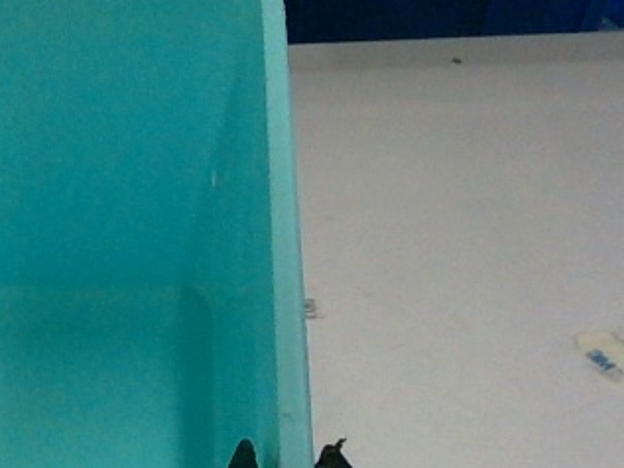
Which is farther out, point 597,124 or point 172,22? point 597,124
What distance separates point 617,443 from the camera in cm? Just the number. 29.3
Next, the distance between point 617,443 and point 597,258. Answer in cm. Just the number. 9.6
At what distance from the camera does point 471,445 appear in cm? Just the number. 28.3
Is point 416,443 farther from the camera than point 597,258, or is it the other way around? point 597,258
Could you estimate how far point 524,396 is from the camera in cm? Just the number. 30.2
